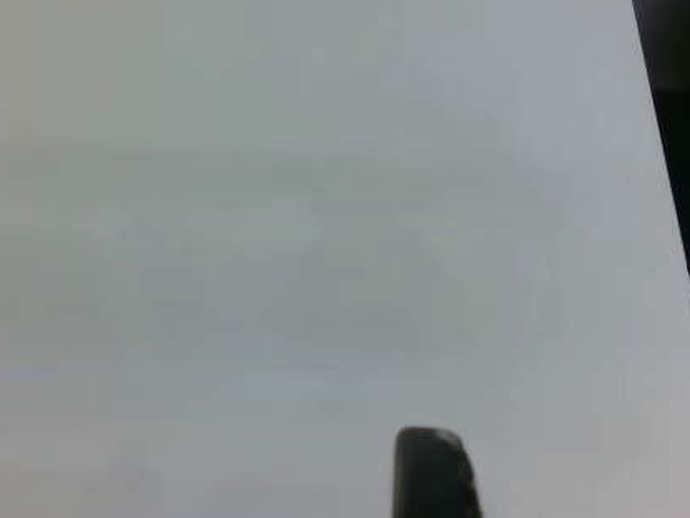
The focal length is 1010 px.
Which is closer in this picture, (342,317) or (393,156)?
(342,317)

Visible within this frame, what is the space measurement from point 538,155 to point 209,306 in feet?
0.67

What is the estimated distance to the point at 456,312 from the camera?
1.694ft

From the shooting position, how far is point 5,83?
545 millimetres

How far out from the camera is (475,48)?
59.8cm

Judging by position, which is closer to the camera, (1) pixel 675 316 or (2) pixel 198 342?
(2) pixel 198 342

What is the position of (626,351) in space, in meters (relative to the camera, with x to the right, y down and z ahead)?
(0.139, 0.045, 0.519)

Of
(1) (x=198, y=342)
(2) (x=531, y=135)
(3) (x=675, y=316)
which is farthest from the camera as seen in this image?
(2) (x=531, y=135)

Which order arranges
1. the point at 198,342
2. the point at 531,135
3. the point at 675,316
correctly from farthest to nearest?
the point at 531,135, the point at 675,316, the point at 198,342

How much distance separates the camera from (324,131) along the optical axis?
55.7cm

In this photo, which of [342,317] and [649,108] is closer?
[342,317]

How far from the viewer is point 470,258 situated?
1.746 feet

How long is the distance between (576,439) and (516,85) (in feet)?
0.68

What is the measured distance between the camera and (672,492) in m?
0.49

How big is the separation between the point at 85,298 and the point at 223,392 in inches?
3.32

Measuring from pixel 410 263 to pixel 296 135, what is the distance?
97mm

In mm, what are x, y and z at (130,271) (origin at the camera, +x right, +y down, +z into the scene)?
(-108, 6, 504)

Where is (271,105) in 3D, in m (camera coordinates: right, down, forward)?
(-0.041, -0.086, 0.561)

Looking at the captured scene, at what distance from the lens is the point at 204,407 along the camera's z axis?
1.563ft

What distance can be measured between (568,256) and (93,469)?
26.3 cm

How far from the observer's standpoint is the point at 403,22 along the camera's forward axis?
60.0 centimetres

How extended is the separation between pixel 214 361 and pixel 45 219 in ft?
0.38

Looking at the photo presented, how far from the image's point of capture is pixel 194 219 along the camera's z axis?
1.712 ft
